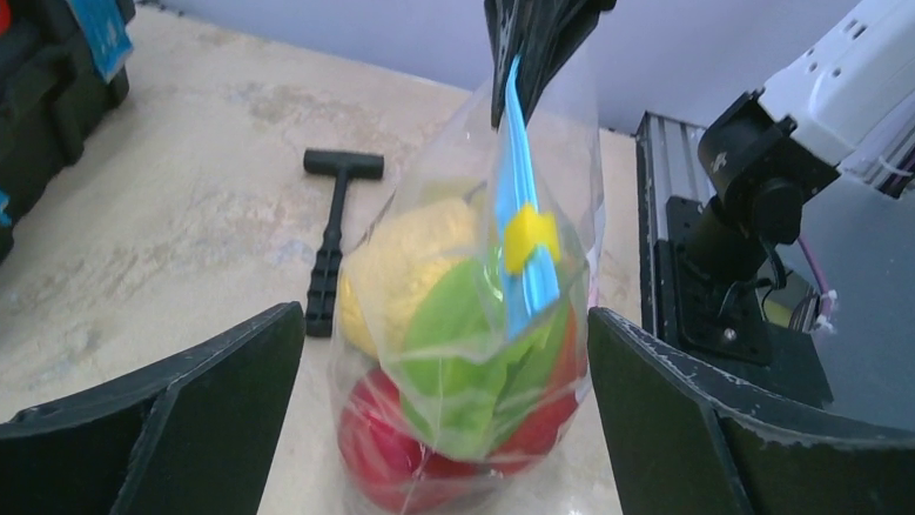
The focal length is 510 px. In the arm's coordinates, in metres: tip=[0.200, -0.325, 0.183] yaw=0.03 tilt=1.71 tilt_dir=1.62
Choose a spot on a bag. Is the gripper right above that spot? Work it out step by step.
Bag: at (456, 394)
Where the gripper would land: (417, 479)
Error right in the image ≈ 0.010 m
Error up in the image ≈ 0.010 m
Image right, in the arm's axes = (cos(yaw), sin(yaw)) = (cos(0.03), sin(0.03)) = (1.000, 0.030)
Image up, in the arm's axes = (-sin(yaw), cos(yaw)) = (-0.030, 1.000)
Move = error right · image right + error up · image up = 0.010 · (1.000, 0.030) + 0.010 · (-0.030, 1.000) = (0.010, 0.010) m
New position = tip + move = (0.200, -0.325) + (0.010, 0.010) = (0.210, -0.315) m
Length of the move = √(0.010² + 0.010²) = 0.014 m
Lined up (within 0.02 m)? 0.014 < 0.02, so yes
